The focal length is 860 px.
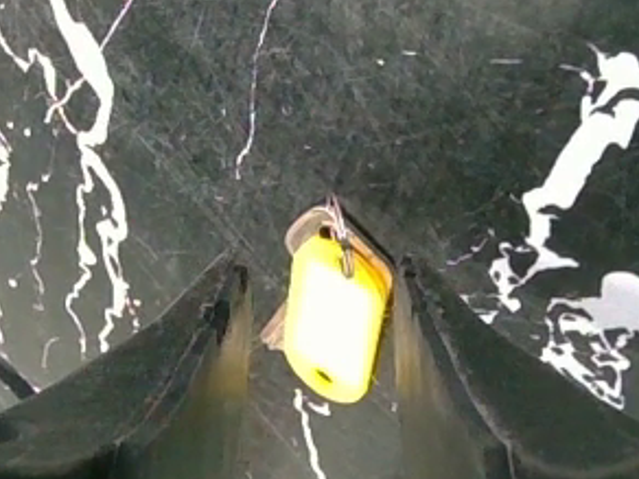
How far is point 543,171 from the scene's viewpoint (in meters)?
0.138

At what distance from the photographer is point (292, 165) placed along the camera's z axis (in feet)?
0.578

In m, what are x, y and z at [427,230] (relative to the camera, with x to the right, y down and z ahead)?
(0.020, -0.002, 0.161)

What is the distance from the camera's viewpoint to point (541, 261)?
0.148 m

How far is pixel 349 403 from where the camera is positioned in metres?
0.206

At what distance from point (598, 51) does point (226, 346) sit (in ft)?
0.219

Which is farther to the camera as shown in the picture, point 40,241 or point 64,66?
point 40,241

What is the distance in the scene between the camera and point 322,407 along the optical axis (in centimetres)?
21.4

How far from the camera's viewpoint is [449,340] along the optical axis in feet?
0.335

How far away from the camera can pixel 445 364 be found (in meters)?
0.095

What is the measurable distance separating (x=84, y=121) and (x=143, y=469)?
0.167 meters

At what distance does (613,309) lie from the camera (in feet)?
0.471

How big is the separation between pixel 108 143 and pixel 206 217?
3.5 centimetres

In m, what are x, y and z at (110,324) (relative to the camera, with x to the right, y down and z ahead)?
(-0.064, 0.026, 0.267)

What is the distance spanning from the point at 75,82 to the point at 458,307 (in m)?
0.134

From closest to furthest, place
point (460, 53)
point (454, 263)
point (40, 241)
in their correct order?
point (460, 53) → point (454, 263) → point (40, 241)

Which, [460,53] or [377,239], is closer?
[460,53]

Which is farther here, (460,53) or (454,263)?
(454,263)

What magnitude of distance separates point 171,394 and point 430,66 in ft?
0.257

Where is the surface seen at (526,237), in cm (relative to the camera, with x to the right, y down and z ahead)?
(3.5, -0.1, 14.7)

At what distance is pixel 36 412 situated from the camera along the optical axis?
0.081 meters

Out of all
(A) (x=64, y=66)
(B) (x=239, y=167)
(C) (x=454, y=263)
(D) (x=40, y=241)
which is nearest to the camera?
(C) (x=454, y=263)

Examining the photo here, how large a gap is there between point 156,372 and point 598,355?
8.8 centimetres
